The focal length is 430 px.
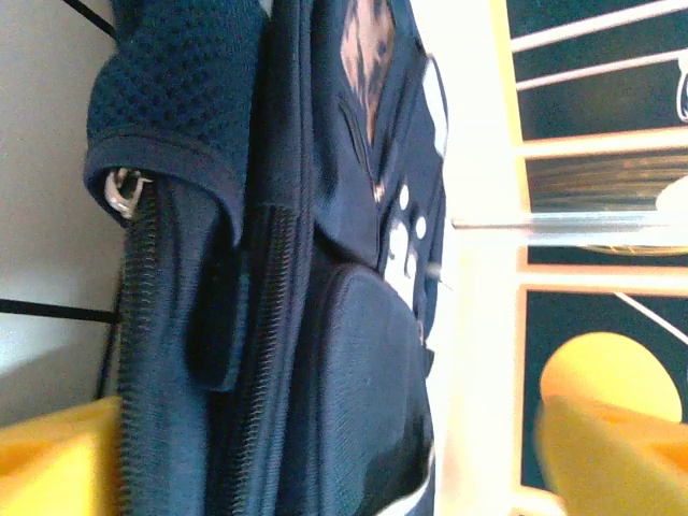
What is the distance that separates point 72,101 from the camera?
13.6 centimetres

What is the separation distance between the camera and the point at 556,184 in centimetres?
57.5

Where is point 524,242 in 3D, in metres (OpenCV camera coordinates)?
(0.309, -0.031, 0.720)

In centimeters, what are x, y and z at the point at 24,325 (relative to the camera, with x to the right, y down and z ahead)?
(-9.6, 2.0, 12.7)

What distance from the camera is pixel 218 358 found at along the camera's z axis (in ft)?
0.291

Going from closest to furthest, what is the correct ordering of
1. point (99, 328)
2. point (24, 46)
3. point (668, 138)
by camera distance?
point (24, 46)
point (99, 328)
point (668, 138)

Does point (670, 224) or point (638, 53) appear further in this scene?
point (670, 224)

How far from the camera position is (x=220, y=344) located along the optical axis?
0.292ft

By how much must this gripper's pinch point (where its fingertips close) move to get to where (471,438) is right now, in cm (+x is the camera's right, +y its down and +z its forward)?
(21.0, 25.6, 59.7)

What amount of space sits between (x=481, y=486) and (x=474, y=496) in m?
0.019

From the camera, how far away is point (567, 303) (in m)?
0.682

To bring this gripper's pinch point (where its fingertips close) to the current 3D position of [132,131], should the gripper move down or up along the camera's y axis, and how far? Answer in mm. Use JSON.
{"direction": "up", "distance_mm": 59}

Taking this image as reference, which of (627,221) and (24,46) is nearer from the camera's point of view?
(24,46)

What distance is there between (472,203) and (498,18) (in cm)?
38.8

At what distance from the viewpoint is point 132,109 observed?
0.082 metres

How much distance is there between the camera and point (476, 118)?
431 mm

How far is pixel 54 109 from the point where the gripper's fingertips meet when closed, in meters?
0.128

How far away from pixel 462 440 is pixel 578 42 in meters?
0.594

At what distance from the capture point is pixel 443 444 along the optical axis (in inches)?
27.27

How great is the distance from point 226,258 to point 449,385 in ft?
2.194

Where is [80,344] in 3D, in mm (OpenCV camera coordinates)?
(-89, 28, 143)

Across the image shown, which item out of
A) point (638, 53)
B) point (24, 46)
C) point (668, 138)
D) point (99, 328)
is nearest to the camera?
point (24, 46)

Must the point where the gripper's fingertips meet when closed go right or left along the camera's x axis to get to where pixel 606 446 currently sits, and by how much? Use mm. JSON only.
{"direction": "right", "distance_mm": 45}

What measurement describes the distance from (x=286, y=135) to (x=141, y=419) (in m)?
0.071

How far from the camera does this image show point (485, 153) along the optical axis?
1.651 feet

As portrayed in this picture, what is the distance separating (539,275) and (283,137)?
695 millimetres
